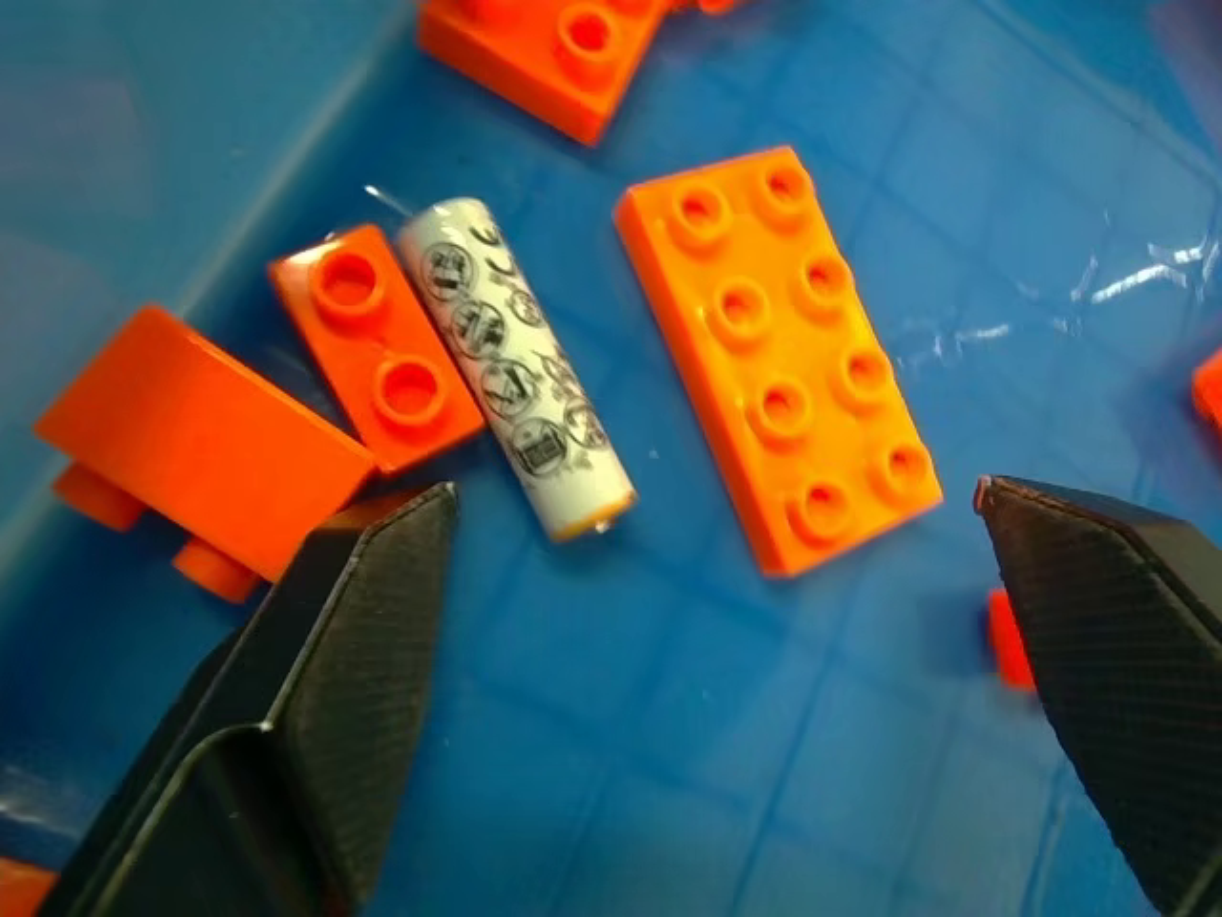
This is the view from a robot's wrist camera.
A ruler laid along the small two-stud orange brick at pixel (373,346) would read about 3 centimetres.
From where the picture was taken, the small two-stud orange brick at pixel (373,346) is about 10 centimetres away.
